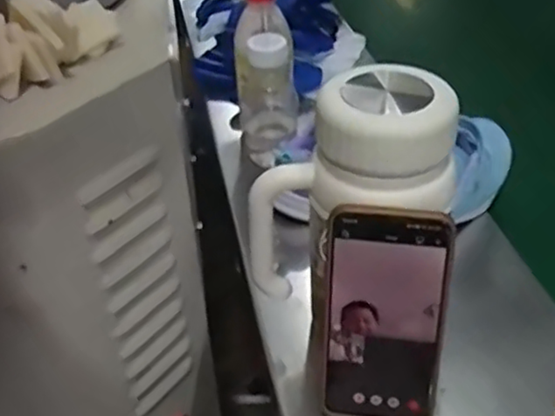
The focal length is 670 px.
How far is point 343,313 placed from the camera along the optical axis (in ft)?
1.41

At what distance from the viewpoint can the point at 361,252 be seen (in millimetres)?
410

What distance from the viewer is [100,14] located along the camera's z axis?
1.749 feet

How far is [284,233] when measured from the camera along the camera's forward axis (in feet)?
2.12

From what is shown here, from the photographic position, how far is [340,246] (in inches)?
16.19

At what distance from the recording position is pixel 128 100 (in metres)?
0.51

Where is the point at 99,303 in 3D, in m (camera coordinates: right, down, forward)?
(-0.150, 0.081, 0.568)

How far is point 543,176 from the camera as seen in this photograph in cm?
84.5

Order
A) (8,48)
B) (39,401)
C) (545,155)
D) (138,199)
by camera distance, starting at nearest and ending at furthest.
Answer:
(8,48) < (138,199) < (39,401) < (545,155)

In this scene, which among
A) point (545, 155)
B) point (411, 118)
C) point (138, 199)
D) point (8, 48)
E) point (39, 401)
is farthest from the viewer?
point (545, 155)

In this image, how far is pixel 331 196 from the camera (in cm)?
42.2

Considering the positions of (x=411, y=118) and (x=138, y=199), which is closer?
(x=411, y=118)

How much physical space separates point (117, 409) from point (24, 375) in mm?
104

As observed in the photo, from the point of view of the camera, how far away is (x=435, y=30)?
1.49 metres

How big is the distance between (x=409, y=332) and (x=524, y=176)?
0.50 meters

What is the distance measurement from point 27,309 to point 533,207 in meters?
0.62

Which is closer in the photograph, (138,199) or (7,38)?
(7,38)

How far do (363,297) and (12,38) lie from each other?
11.83 inches

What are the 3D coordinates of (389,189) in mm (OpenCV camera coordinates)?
(69, -12, 410)

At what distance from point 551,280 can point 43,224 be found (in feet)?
2.13

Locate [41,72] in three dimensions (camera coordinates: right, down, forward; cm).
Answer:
(-17.1, -9.9, 48.7)

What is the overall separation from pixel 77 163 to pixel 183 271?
0.19 metres
